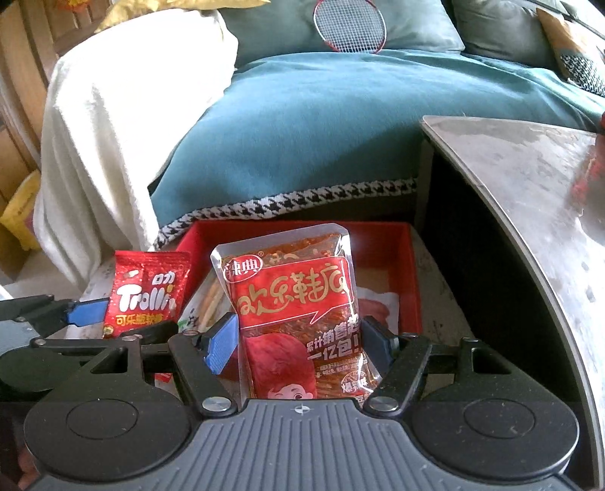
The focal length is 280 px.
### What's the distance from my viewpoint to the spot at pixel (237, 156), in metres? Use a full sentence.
Looking through the camera, the spot at pixel (237, 156) is about 0.313 m away.

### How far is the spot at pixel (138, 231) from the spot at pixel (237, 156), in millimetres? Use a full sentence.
The estimated distance from the spot at pixel (237, 156) to the spot at pixel (138, 231) is 158 mm.

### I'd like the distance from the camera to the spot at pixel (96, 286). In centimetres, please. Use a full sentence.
The camera sees the spot at pixel (96, 286) at a depth of 38.8 cm.

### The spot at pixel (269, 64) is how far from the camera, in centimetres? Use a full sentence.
From where the picture was taken, the spot at pixel (269, 64) is about 55.8 cm away.

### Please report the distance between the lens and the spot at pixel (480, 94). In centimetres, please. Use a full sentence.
In this image, the depth of the spot at pixel (480, 94) is roughly 30.6 cm.

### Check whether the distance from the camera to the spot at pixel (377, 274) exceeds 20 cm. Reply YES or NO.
YES

